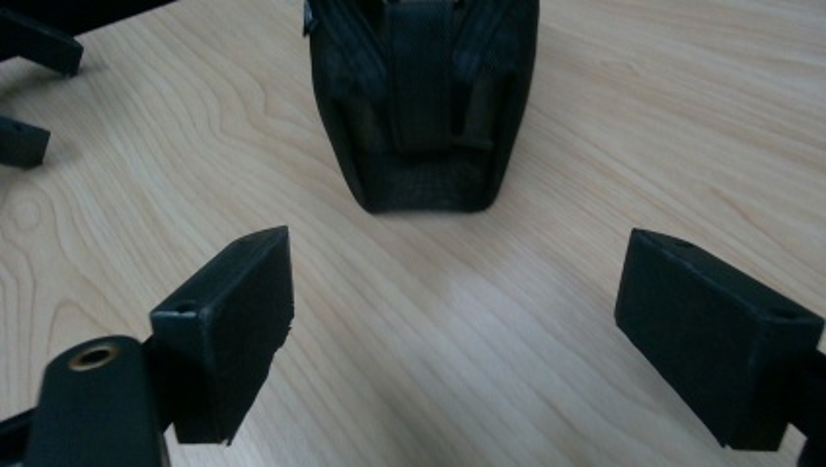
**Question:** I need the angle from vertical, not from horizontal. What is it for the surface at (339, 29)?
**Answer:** 51 degrees.

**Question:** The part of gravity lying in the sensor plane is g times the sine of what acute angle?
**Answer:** 39 degrees.

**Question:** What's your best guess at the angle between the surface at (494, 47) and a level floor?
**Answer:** 43 degrees.

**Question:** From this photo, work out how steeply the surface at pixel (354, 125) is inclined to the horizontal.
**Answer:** 90 degrees.

